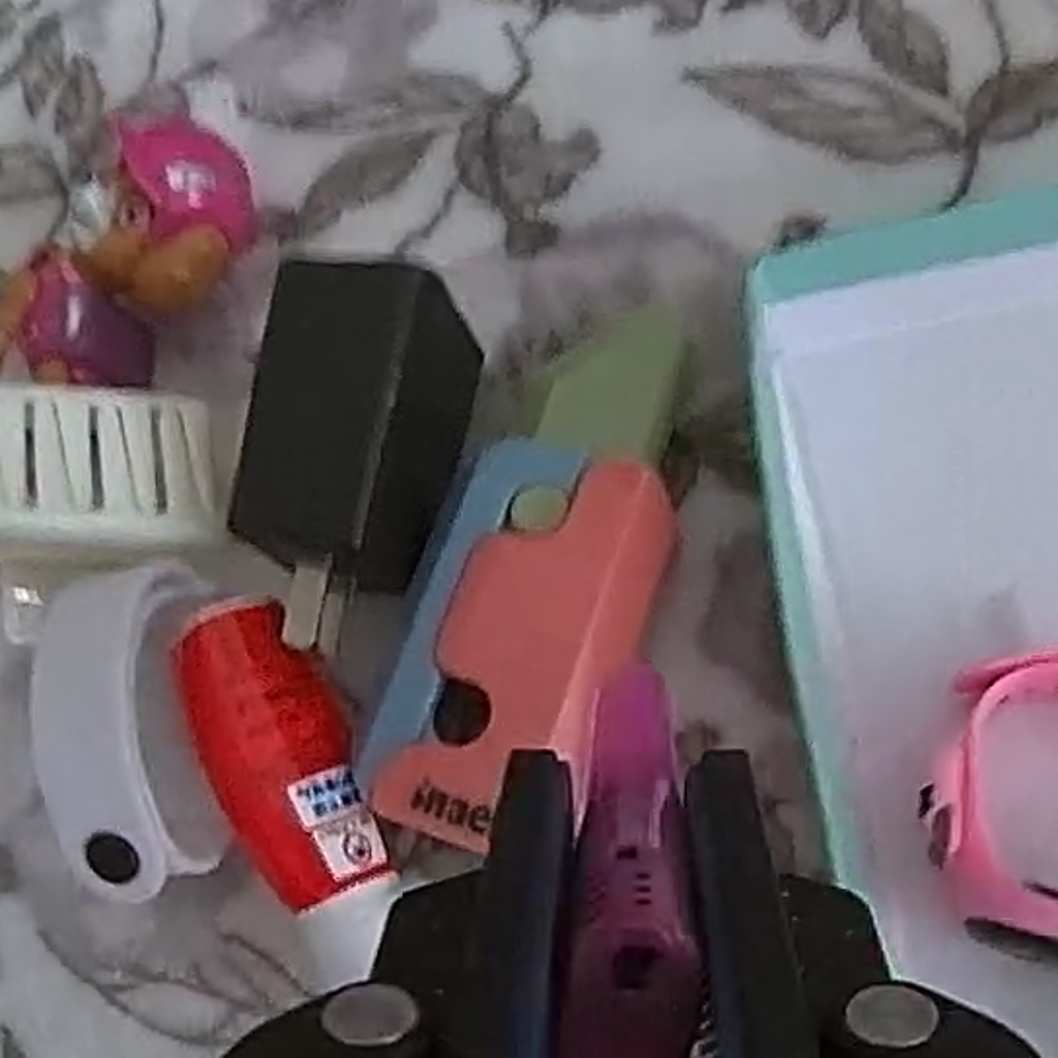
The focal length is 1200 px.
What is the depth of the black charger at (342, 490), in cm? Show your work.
Real size ≈ 6.8 cm
Opposite edges: (308, 646), (393, 260)
Size in the image = √((393 − 308)² + (646 − 260)²) = 395 px
Depth = focal length × real size / size in the image = 1200 × 6.8 / 395 = 20.7 cm
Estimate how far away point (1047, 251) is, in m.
0.207
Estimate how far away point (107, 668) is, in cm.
17.9
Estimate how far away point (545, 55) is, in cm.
26.8
